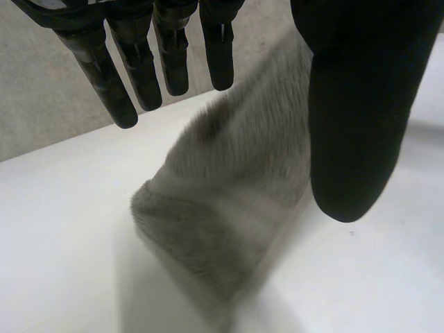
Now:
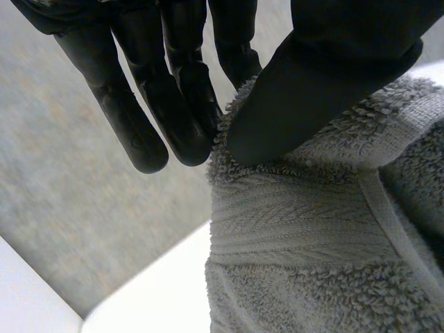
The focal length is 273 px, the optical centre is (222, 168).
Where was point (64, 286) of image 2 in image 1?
out of view
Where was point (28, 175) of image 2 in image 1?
out of view
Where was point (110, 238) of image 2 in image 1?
[21, 95]
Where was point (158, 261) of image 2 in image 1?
[75, 138]
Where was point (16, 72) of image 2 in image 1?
out of view
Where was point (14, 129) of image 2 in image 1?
out of view
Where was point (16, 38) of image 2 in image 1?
out of view
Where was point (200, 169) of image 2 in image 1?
hidden
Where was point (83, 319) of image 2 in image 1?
out of view
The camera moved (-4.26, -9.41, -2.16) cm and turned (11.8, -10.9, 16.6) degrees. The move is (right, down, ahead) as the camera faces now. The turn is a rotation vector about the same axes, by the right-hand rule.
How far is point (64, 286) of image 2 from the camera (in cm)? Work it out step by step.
In image 1: out of view, so can't triangulate
Depth by eye ≈ 67.4 cm
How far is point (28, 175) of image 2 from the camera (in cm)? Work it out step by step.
In image 1: out of view, so can't triangulate
Depth by eye ≈ 62.8 cm
